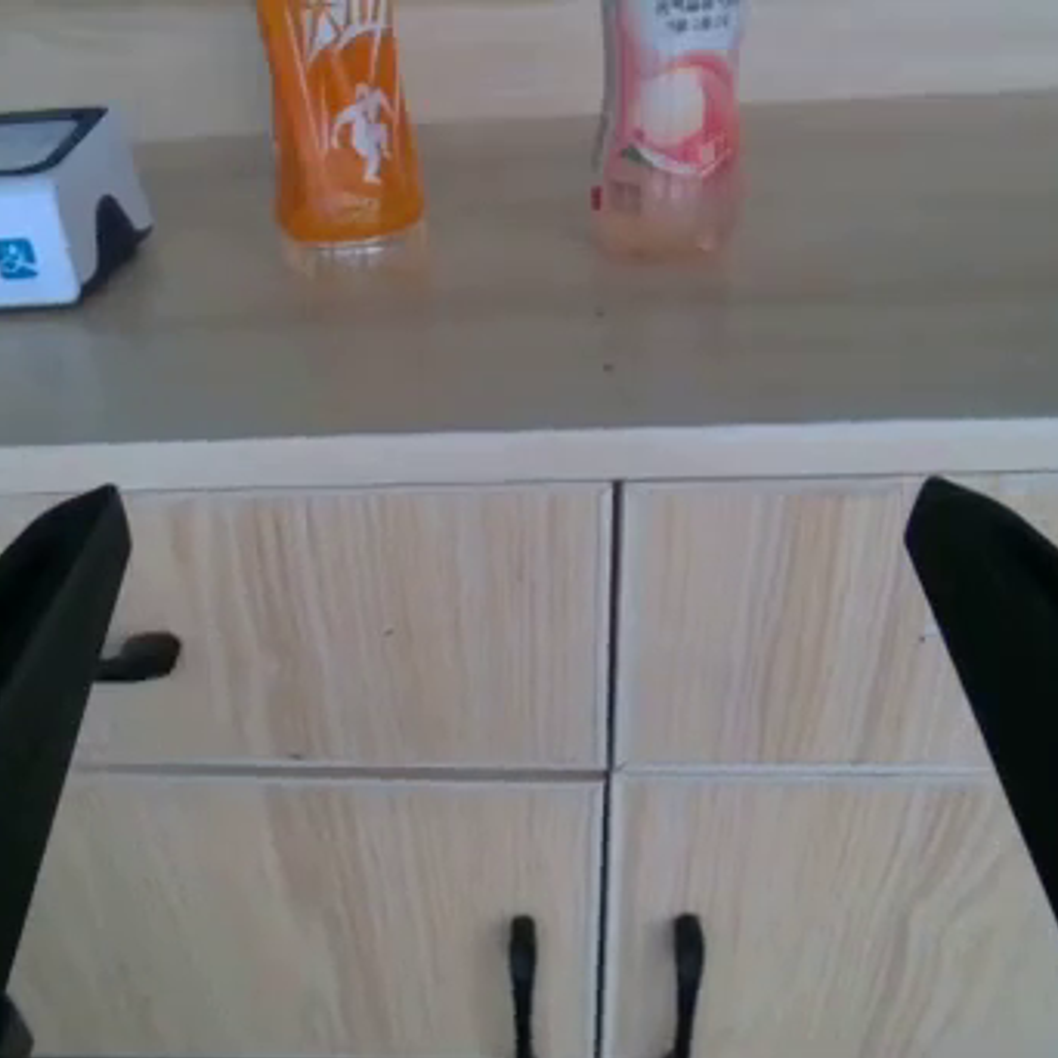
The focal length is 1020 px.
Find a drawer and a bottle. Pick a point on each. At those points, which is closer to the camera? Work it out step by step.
Drawer: at (787, 669), depth ≈ 36.2 cm
Bottle: at (672, 174), depth ≈ 41.9 cm
Compare the depths: 36.2 < 41.9
Closer to the camera: drawer
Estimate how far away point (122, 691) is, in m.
0.396
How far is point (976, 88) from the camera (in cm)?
58.1
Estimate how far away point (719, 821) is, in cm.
41.8
